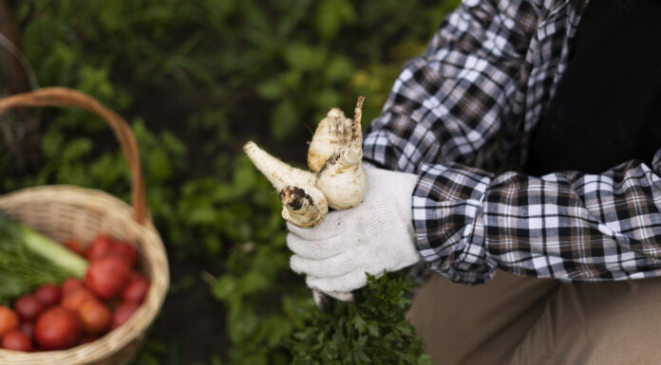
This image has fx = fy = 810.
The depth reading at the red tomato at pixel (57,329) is 942 millimetres.
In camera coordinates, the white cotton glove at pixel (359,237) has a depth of 695 millimetres.
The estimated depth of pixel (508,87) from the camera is 791 millimetres.
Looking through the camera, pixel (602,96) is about 719 millimetres away.
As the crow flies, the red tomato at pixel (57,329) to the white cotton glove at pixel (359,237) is 440 millimetres.
